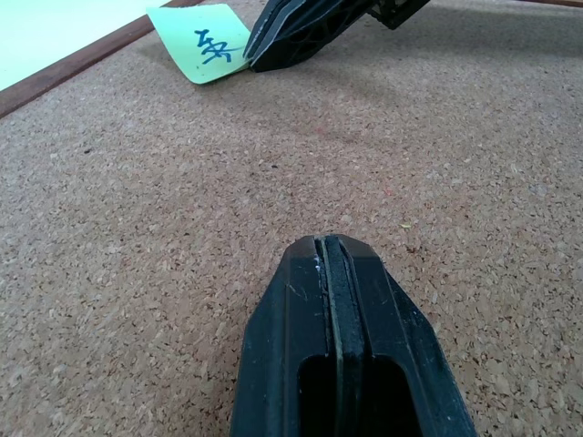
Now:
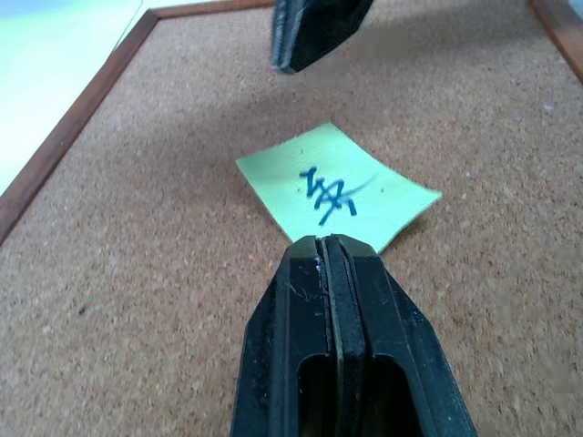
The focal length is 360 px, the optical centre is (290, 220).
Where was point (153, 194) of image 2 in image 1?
[186, 88]
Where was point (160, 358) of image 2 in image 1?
[133, 201]
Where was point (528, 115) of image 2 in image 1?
[567, 115]
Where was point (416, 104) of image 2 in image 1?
[457, 81]
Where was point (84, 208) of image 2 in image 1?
[124, 84]
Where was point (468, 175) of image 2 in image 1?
[480, 145]
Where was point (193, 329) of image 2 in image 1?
[170, 189]
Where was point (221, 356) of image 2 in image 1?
[184, 214]
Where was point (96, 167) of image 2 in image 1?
[148, 59]
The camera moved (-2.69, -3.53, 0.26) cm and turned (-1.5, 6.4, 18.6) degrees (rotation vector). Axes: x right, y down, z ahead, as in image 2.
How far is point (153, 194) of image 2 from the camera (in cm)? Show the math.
Match in image 1: (186, 88)
Lens distortion: small
With the camera's turn undone = (186, 88) rotated by (1.5, -6.4, -18.6) degrees = (99, 120)
Disparity in y = 120 − 194 = -74 px
Pixels from centre = 120 − 220 = -100 px
Depth = (focal length × move down − pixels from centre × move ahead) ÷ disparity = (360 × (-3.53) − (-100) × 0.26) ÷ (-74) = (-1270.8 − (-26)) ÷ (-74) = -1244.8 ÷ (-74) = 16.8 cm
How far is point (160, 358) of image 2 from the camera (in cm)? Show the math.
Match in image 1: (133, 201)
Lens distortion: small
With the camera's turn undone = (133, 201) rotated by (1.5, -6.4, -18.6) degrees = (84, 251)
Disparity in y = 251 − 358 = -107 px
Pixels from centre = 251 − 220 = 31 px
Depth = (focal length × move down − pixels from centre × move ahead) ÷ disparity = (360 × (-3.53) − 31 × 0.26) ÷ (-107) = (-1270.8 − 8.06) ÷ (-107) = -1278.86 ÷ (-107) = 12.0 cm
